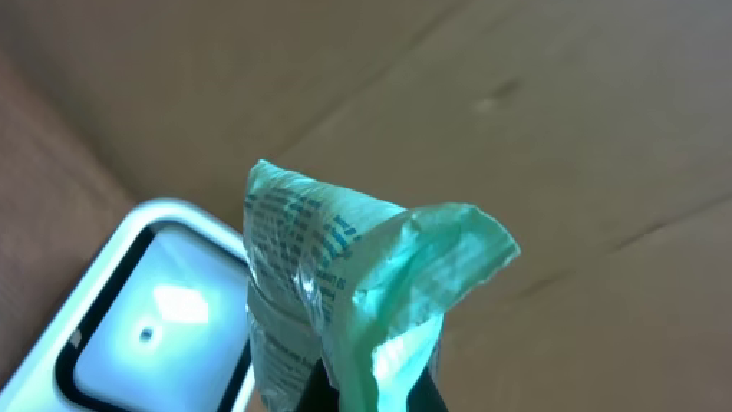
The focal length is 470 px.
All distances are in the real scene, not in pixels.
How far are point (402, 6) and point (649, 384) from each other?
238mm

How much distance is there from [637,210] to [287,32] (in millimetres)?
197

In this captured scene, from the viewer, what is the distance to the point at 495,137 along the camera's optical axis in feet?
0.75

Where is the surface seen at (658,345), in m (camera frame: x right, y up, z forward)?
(0.154, -0.074, 0.236)

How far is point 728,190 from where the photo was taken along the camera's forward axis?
201mm

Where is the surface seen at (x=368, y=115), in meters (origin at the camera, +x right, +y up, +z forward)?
(0.002, 0.048, 0.247)

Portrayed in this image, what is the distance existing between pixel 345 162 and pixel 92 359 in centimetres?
14.8

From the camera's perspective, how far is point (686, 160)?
0.663 feet

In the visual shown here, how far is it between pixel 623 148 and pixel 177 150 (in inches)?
9.95

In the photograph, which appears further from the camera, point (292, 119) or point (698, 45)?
point (292, 119)

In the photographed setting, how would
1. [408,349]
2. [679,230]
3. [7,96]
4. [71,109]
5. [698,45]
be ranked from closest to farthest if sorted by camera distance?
1. [408,349]
2. [698,45]
3. [679,230]
4. [7,96]
5. [71,109]

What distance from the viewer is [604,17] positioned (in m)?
0.20

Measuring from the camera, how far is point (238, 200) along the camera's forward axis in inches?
11.54

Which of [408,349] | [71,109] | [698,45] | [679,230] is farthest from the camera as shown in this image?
[71,109]

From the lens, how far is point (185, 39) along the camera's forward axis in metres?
0.27

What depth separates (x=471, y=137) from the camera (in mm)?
232

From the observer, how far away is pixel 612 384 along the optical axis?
0.826 ft

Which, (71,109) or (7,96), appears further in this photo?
(71,109)

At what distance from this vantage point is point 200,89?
0.906 ft

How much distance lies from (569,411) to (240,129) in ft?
0.84

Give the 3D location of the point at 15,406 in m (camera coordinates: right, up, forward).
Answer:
(-0.119, -0.068, 0.161)

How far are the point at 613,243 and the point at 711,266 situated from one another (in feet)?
0.15

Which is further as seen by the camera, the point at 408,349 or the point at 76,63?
the point at 76,63
